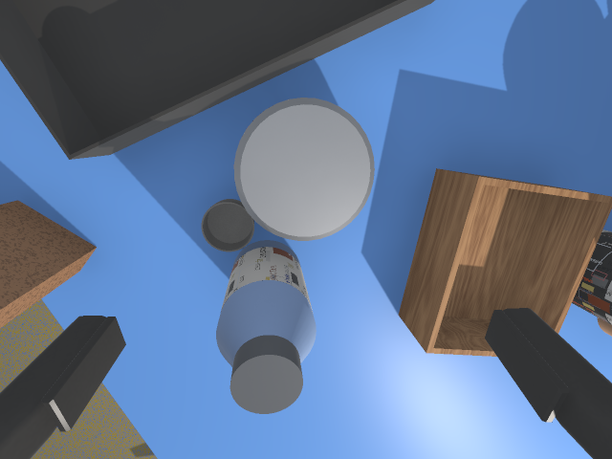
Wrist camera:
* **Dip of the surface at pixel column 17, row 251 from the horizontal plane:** 90 deg
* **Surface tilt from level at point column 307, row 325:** 60 deg
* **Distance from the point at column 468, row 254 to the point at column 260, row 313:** 18 cm
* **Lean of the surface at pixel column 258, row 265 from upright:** 0 deg
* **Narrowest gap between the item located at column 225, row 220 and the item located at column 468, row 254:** 13 cm
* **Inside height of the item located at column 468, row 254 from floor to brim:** 4 cm
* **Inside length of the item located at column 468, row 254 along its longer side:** 11 cm
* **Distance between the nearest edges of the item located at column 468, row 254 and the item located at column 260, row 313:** 9 cm
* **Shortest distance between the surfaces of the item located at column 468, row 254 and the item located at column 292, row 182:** 6 cm
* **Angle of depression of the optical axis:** 72 deg
